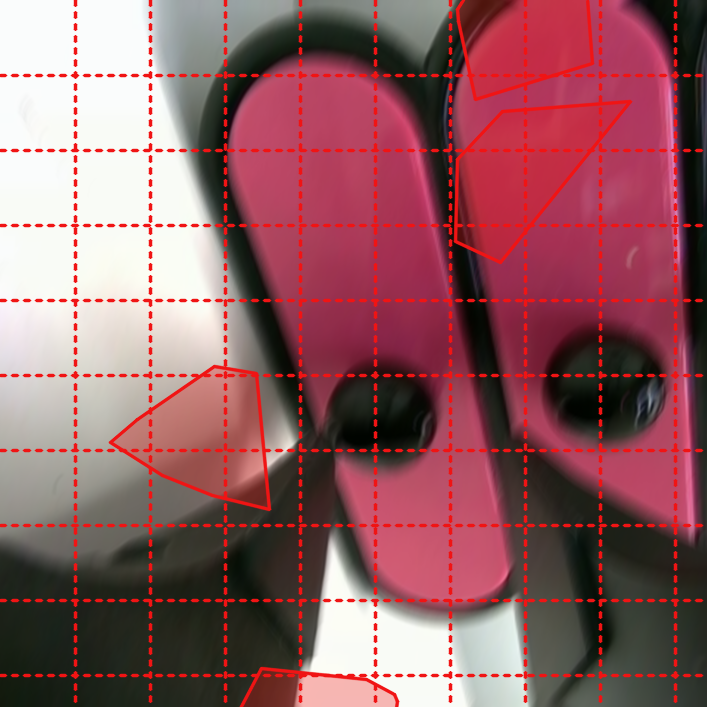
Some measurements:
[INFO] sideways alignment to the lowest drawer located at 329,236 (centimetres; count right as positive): -2
